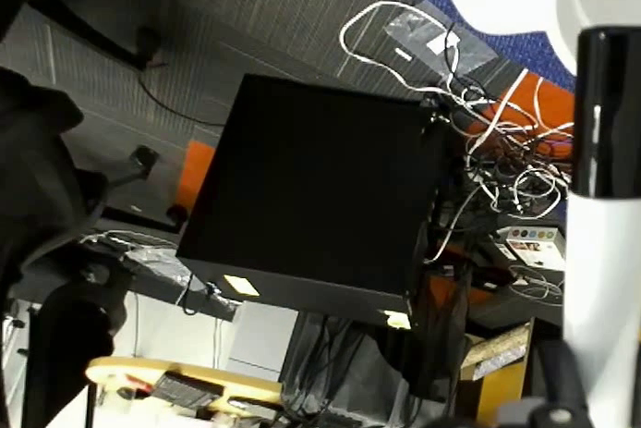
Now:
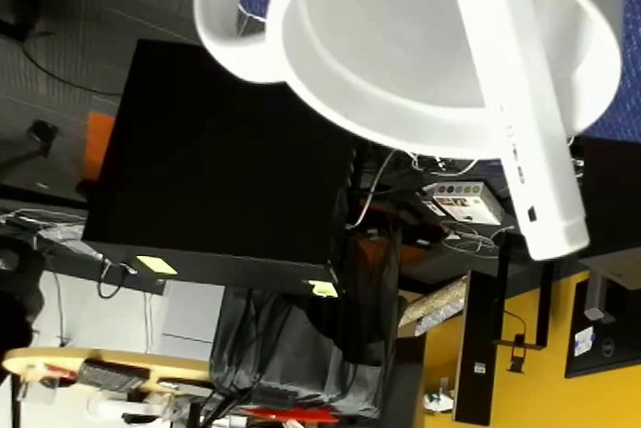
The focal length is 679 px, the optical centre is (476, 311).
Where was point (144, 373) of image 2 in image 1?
[218, 390]
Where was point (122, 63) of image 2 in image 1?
[227, 95]
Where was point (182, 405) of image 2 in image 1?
[246, 427]
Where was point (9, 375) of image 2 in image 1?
[88, 384]
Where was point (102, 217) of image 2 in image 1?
[196, 236]
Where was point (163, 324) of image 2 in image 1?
[231, 350]
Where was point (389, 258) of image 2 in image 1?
[459, 297]
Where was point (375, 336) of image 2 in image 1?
[439, 374]
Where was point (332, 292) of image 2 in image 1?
[406, 324]
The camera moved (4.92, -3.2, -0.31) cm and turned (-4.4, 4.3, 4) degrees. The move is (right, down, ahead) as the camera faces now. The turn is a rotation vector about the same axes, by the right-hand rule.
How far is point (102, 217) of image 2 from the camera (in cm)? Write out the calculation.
In image 1: (196, 236)
Lens distortion: small
Without the rotation = (196, 236) rotated by (4.4, -4.3, -4) degrees = (124, 202)
Shift in x = 124 − 102 = 22 px
Pixels from centre = 124 − 476 = -352 px
Depth = (focal length × move right − pixels from centre × move ahead) ÷ shift = (679 × 4.92 − (-352) × (-0.31)) ÷ 22 = (3340.68 − 109.12) ÷ 22 = 3231.56 ÷ 22 = 146.9 cm
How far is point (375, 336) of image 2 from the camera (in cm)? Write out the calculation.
In image 1: (439, 374)
Lens distortion: small
Without the rotation = (439, 374) rotated by (4.4, -4.3, -4) degrees = (391, 326)
Shift in x = 391 − 375 = 16 px
Pixels from centre = 391 − 476 = -85 px
Depth = (focal length × move right − pixels from centre × move ahead) ÷ shift = (679 × 4.92 − (-85) × (-0.31)) ÷ 16 = (3340.68 − 26.35) ÷ 16 = 3314.33 ÷ 16 = 207.1 cm
